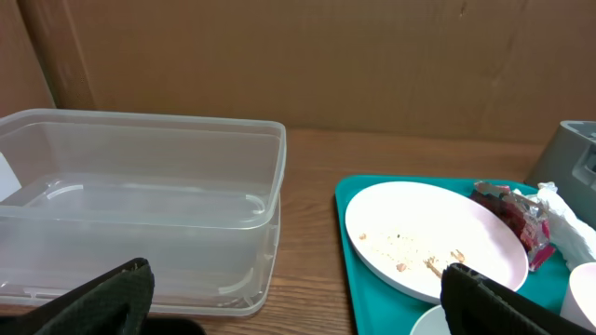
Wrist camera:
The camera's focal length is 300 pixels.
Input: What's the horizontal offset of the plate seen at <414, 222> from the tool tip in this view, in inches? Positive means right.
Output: 5.5
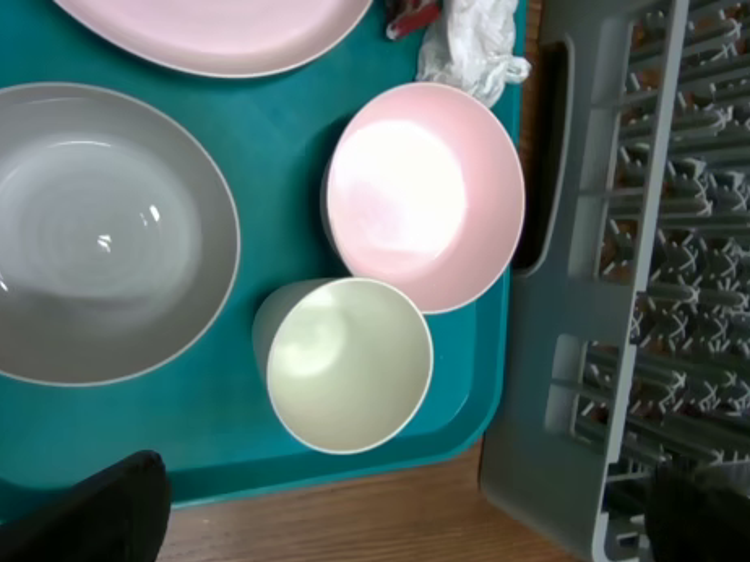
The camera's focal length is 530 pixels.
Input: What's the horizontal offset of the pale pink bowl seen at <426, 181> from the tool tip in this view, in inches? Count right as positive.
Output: 0.4
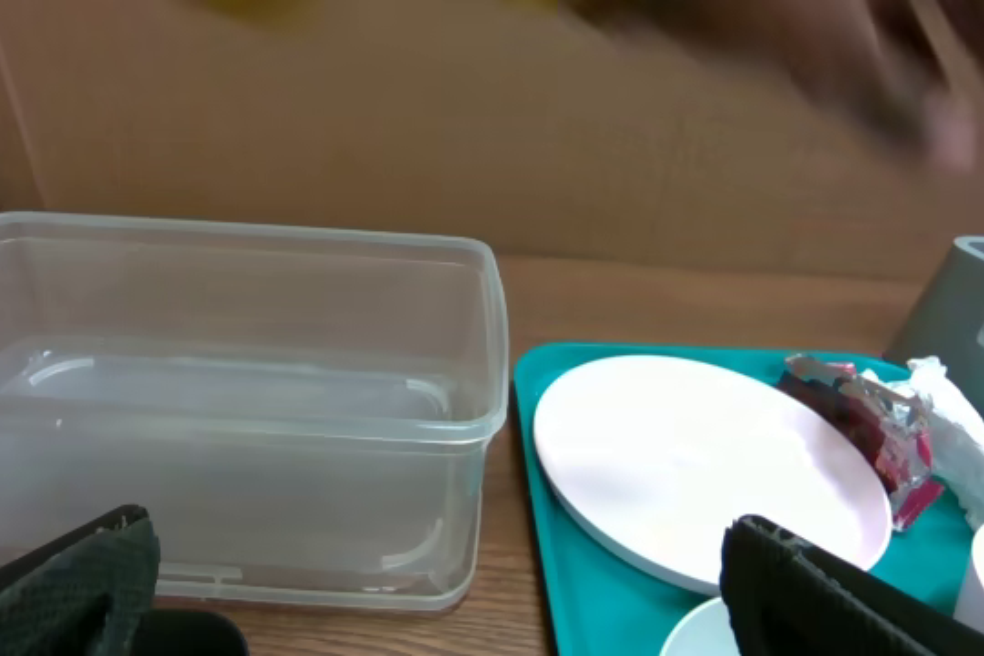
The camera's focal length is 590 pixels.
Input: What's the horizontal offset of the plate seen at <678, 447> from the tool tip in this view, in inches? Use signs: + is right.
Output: 5.6
